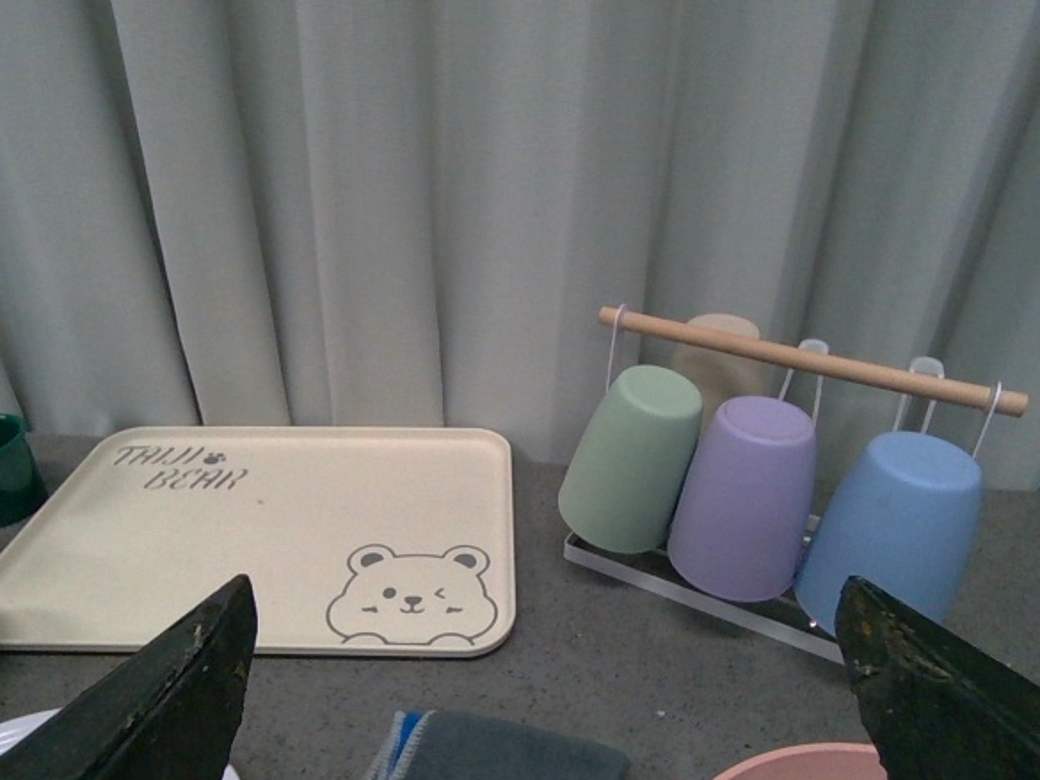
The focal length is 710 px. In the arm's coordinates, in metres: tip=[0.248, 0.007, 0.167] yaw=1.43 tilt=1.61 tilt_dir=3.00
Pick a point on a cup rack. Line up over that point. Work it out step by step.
Cup rack: at (811, 361)
Spot straight below the gripper: below the picture
Offset right in the picture ≈ 0.196 m
Offset up in the picture ≈ 0.332 m
Picture right, in the arm's axes = (cos(yaw), sin(yaw)) = (cos(1.43), sin(1.43)) = (0.140, 0.990)
Picture up, in the arm's axes = (-sin(yaw), cos(yaw)) = (-0.990, 0.140)
Move = offset right · picture right + offset up · picture up = 0.196 · (0.140, 0.990) + 0.332 · (-0.990, 0.140) = (-0.301, 0.241) m
Goal = tip + move = (0.248, 0.007) + (-0.301, 0.241) = (-0.053, 0.248) m
Length of the move = √((-0.301)² + 0.241²) = 0.386 m
Lined up before moving (within 0.02 m)? 0.386 ≥ 0.02, so no
